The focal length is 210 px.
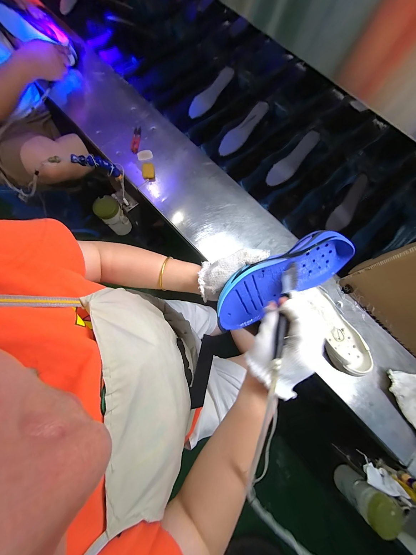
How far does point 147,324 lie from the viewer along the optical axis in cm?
26.9

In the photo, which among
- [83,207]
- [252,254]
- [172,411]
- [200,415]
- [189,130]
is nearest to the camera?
[172,411]

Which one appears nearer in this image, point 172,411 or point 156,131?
point 172,411

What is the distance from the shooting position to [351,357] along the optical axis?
19.43 inches

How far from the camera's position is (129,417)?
19.3 cm

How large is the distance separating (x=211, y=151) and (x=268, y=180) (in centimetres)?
22.7

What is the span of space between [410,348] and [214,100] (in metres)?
0.977

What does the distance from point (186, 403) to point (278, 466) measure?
120.8 cm

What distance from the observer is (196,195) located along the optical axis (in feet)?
2.072

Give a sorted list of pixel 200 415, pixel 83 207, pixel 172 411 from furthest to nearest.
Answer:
pixel 83 207, pixel 200 415, pixel 172 411

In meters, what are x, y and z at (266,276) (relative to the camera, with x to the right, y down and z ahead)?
(0.092, -0.001, 0.325)

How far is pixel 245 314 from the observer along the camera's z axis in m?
0.339

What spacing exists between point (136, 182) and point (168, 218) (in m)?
0.156

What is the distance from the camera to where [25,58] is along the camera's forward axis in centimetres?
58.8

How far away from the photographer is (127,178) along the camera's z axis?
24.94 inches

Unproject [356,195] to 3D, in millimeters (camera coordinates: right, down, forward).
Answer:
(443, -244, 611)

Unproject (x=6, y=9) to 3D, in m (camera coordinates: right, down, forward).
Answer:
(-0.593, -0.790, 0.606)

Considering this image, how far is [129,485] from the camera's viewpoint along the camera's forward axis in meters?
0.175

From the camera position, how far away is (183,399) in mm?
281

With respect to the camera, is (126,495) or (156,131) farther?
(156,131)

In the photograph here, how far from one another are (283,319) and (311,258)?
0.121 metres

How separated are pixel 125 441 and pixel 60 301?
0.471 ft

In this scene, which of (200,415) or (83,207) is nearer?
(200,415)
